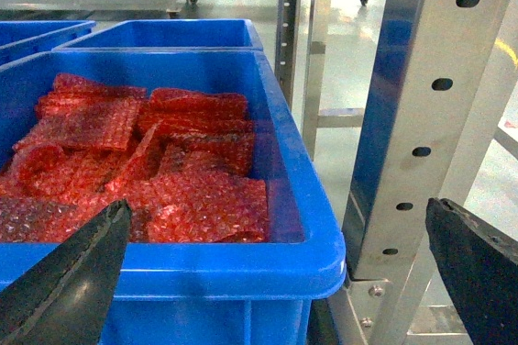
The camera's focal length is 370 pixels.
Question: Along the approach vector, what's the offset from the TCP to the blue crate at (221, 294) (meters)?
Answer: 0.017 m

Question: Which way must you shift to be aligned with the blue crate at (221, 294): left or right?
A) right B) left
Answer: B

